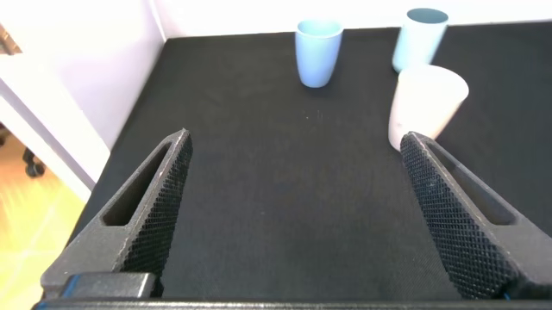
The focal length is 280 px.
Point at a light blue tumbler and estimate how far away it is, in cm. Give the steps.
Location: (424, 27)
Opposite edges: (399, 34), (436, 48)
Span in pixels = sqrt((436 - 399)^2 + (48 - 34)^2) = 40 px
Actual span ≈ 6.5 cm
Depth = focal length * actual span / span in pixels = 280 * 6.5 / 40 = 45.5 cm
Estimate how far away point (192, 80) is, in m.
0.56
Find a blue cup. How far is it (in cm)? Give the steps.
Location: (315, 39)
Opposite edges: (319, 20), (319, 87)
Span in pixels = 87 - 20 = 67 px
Actual span ≈ 11.3 cm
Depth = focal length * actual span / span in pixels = 280 * 11.3 / 67 = 47.2 cm
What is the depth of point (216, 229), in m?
0.34
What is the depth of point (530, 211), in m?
0.32
